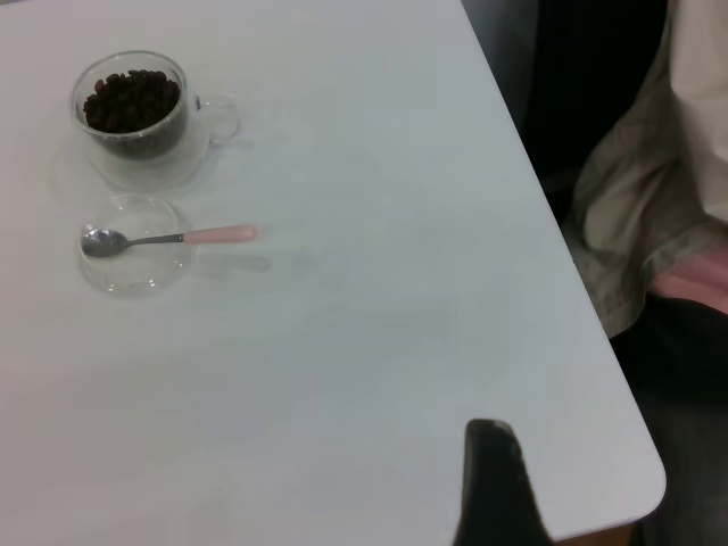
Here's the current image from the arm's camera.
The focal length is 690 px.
From the camera, how far is pixel (232, 160)?
(1) 0.578 meters
(2) 0.319 meters
1
Give the depth of pixel (447, 65) relative to the camera.
(1) 0.116 meters
(2) 0.357 meters
(3) 0.627 meters
(4) 0.203 meters
3
Which one is closer to the lens, pixel (411, 419) or pixel (282, 206), in this image?
(1) pixel (282, 206)
(2) pixel (411, 419)
2
how far away is pixel (411, 419) from pixel (232, 160)
(1) 0.262 meters
(2) 0.748 meters
(3) 0.371 meters
(4) 0.527 meters
1
Where along the depth axis is pixel (52, 167), counting from the camera?
(1) 0.222 meters
(2) 0.575 meters
(3) 0.357 meters
(4) 0.926 meters
2
Estimate the depth separation of pixel (669, 203) relative to pixel (156, 284).
(1) 0.174 meters
(2) 0.079 meters
(3) 0.258 meters
(4) 0.117 meters
3
Now find how far pixel (669, 203) is from pixel (447, 65).
(1) 0.327 meters
(2) 0.073 meters
(3) 0.121 meters
(4) 0.199 meters
1
